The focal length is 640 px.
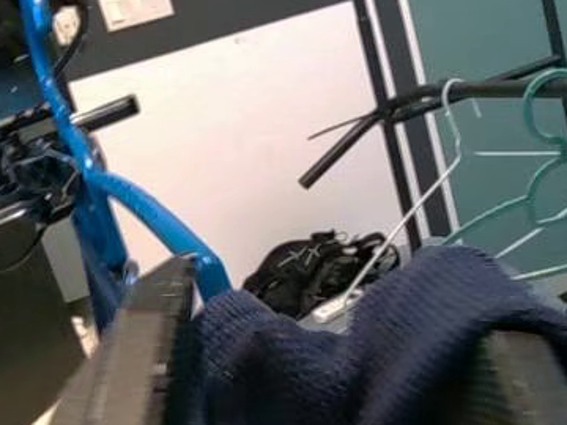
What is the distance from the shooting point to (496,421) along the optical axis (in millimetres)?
69

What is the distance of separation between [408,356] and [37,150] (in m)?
0.257

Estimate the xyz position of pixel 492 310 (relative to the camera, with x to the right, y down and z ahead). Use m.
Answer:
(0.023, 0.011, 0.072)

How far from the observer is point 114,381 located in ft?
0.235

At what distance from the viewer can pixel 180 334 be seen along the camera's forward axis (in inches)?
2.99

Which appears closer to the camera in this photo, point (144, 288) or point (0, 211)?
point (144, 288)

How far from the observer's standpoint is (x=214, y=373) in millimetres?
95

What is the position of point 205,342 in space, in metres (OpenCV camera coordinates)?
(-0.012, 0.019, 0.095)

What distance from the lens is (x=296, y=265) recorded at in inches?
46.12

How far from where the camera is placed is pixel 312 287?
1163 millimetres

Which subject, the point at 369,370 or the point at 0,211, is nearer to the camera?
the point at 369,370

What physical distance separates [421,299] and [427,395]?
11mm

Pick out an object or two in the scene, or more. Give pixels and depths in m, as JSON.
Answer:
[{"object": "garment", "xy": [385, 416], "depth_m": 0.075}]

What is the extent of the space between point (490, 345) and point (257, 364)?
0.108 feet

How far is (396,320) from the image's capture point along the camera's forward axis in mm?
78

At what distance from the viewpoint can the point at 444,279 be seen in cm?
7.8

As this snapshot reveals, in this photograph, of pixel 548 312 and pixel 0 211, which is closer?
pixel 548 312

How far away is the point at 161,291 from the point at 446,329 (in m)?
0.035
